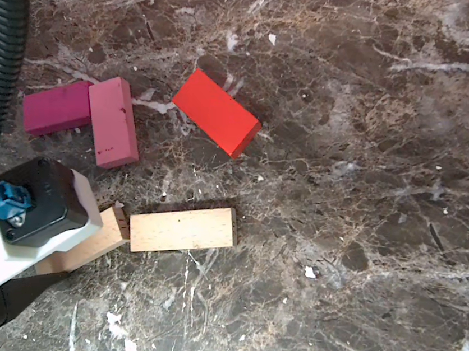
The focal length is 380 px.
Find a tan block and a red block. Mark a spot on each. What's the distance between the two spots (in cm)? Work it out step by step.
Tan block: at (200, 229), depth ~ 25.8 cm
Red block: at (211, 108), depth ~ 26.7 cm
Gap in the image plane ~ 7.9 cm
Depth gap = 26.7 - 25.8 = 0.9 cm
Total distance = sqrt(gap in the image plane**2 + depth gap**2) = sqrt(7.9**2 + 0.9**2) = 8.0 cm
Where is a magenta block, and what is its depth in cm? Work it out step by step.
Pixel: (58, 108)
Edges: (53, 88), (63, 130)
Apparent size = sqrt((63 - 53)**2 + (130 - 88)**2) = 43 px
True size ~ 3.3 cm
Depth = focal length * true size / apparent size = 380 * 3.3 / 43 = 29.2 cm
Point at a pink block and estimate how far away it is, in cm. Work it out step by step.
Pixel: (110, 94)
Edges: (107, 80), (118, 166)
Apparent size = sqrt((118 - 107)**2 + (166 - 80)**2) = 87 px
True size ~ 6.4 cm
Depth = focal length * true size / apparent size = 380 * 6.4 / 87 = 28.0 cm
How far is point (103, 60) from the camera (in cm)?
31.2
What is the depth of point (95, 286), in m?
0.289
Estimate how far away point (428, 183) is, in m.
0.239
